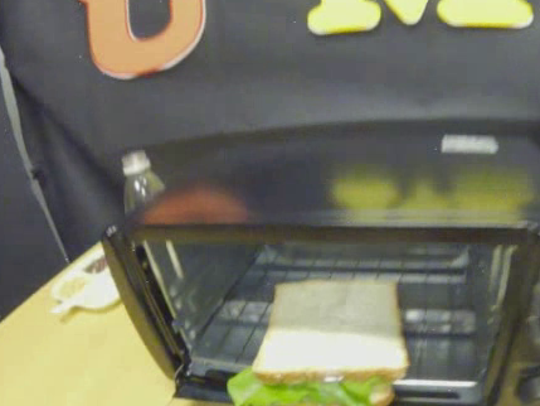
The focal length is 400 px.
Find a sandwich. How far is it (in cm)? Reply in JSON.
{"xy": [325, 370], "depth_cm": 27.5}
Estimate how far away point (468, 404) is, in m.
0.272
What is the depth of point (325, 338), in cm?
30.4
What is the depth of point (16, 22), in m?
0.557
